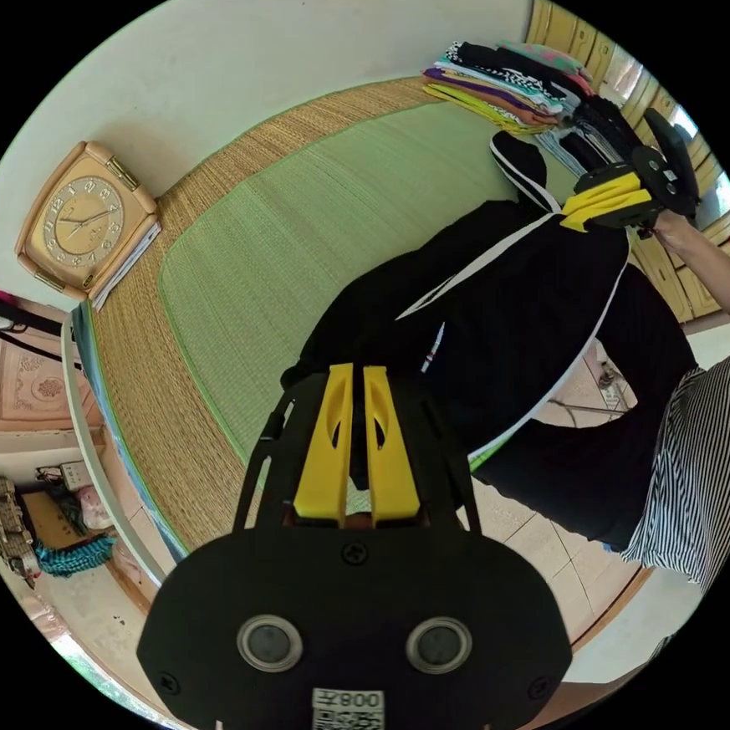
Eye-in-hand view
From the camera, how far is the spot at 328,262? Use centimetres. No need to be exact.
Answer:
41 cm
From the camera, how far is the spot at 154,279? Use centimetres. No need to be exact.
Answer:
42 cm
From the camera, how far is the spot at 164,312? Use centimetres. No need to be exact.
Answer:
41 cm
